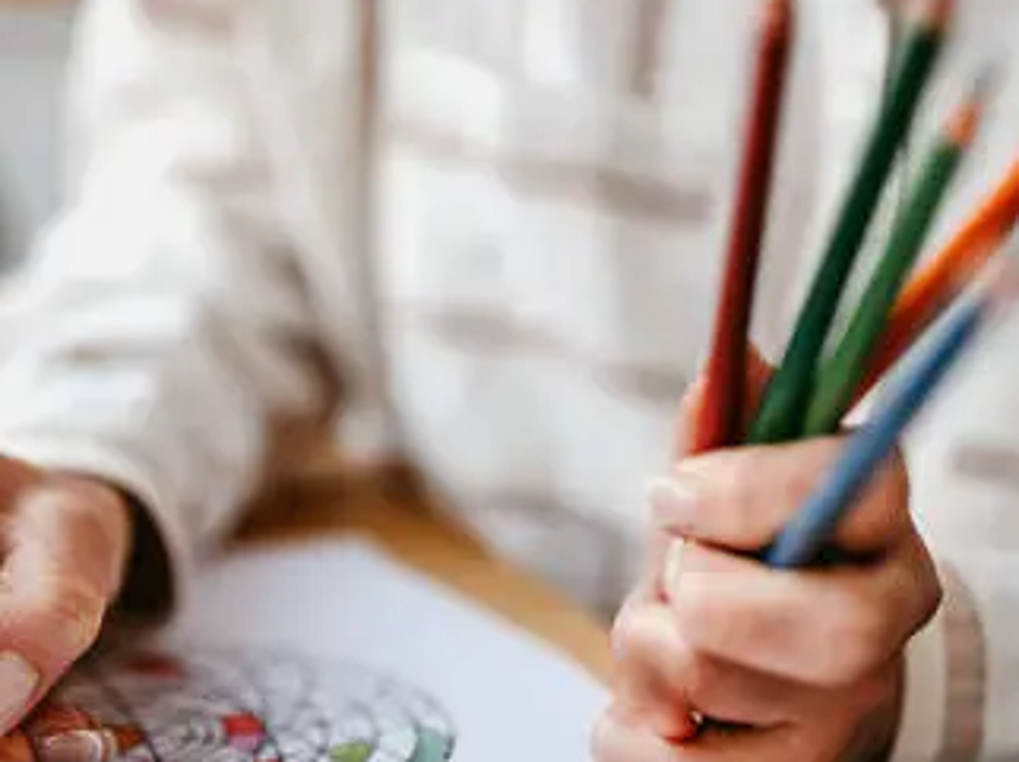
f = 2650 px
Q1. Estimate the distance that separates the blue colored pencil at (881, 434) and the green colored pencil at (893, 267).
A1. around 3.2 cm

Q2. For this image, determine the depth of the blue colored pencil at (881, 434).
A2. around 48.6 cm

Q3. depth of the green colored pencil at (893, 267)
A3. around 49.1 cm

